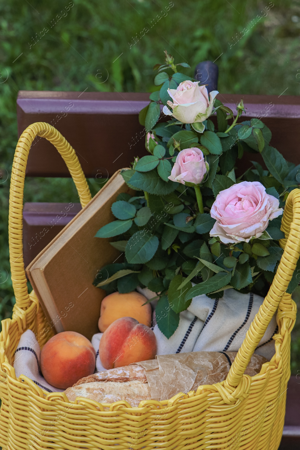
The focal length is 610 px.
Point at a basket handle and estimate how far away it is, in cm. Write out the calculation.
Position in the image: (19, 193)
Endpoints: (16, 305), (52, 126)
Size in pixels = √((52 - 16)² + (305 - 126)²) = 183 px
Real size ≈ 23.0 cm
Depth = focal length × real size / size in pixels = 610 × 23.0 / 183 = 76.7 cm
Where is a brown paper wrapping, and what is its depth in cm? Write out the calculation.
Position in the image: (191, 371)
Endpoints: (147, 378), (266, 359)
Size in pixels = √((266 - 147)² + (378 - 359)²) = 121 px
Real size ≈ 14.7 cm
Depth = focal length × real size / size in pixels = 610 × 14.7 / 121 = 74.1 cm
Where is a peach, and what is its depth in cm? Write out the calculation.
Position in the image: (67, 359)
Endpoints: (46, 380), (87, 339)
Size in pixels = √((87 - 46)² + (380 - 339)²) = 58 px
Real size ≈ 7.6 cm
Depth = focal length × real size / size in pixels = 610 × 7.6 / 58 = 79.9 cm
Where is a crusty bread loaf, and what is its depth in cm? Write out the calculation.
Position in the image: (159, 377)
Endpoints: (66, 394), (265, 359)
Size in pixels = √((265 - 66)² + (394 - 359)²) = 202 px
Real size ≈ 24.4 cm
Depth = focal length × real size / size in pixels = 610 × 24.4 / 202 = 73.7 cm
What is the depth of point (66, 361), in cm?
77.6
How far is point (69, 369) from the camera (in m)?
0.78
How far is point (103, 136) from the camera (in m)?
0.97
